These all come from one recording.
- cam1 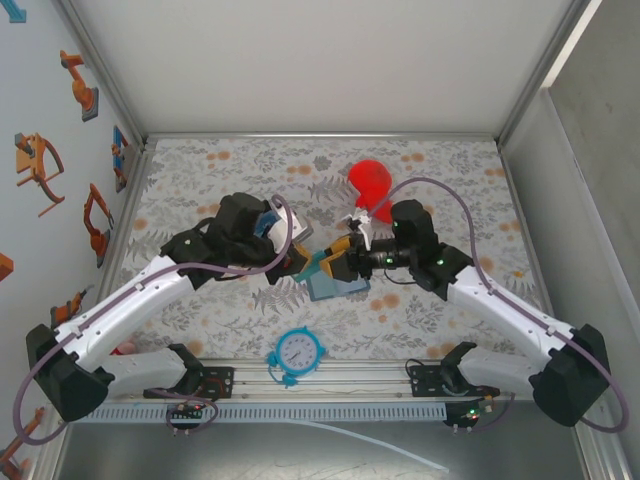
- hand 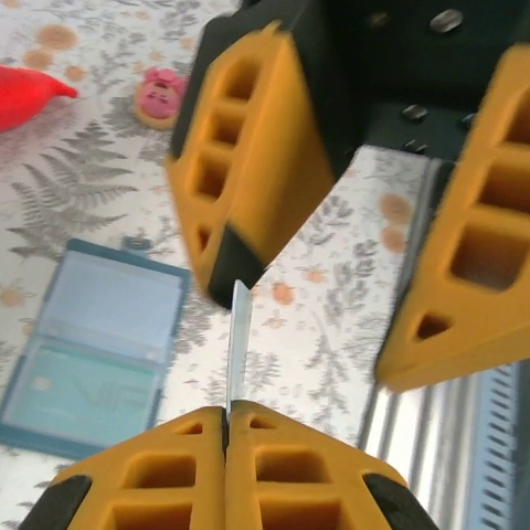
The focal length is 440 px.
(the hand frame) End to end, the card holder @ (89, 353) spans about 6.2 inches.
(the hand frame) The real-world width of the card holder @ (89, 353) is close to 3.9 inches.
